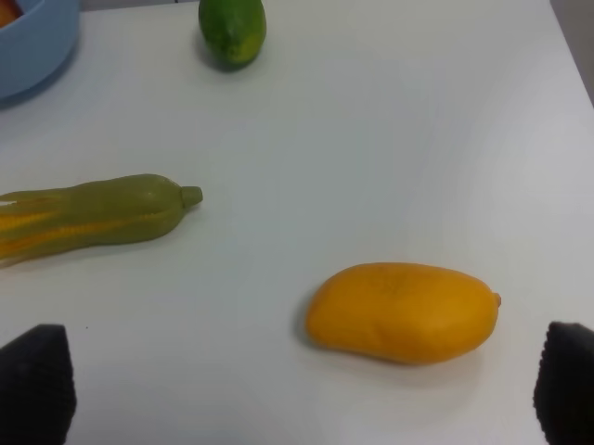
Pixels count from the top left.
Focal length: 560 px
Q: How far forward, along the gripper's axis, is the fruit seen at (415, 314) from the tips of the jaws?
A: 7.4 inches.
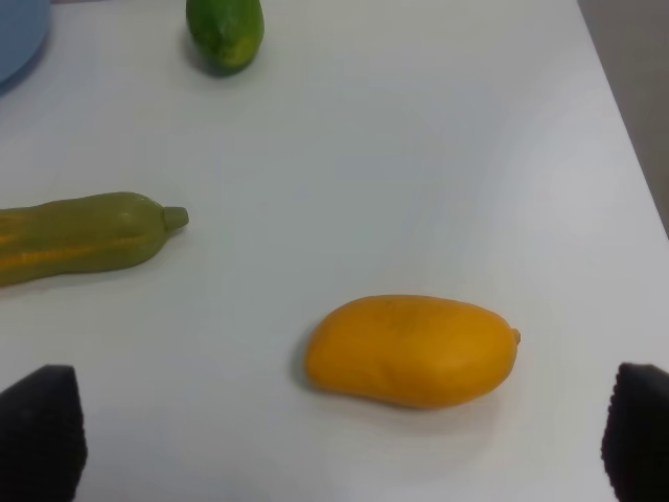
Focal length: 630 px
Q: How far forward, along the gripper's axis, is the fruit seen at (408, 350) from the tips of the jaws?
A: 7.5 inches.
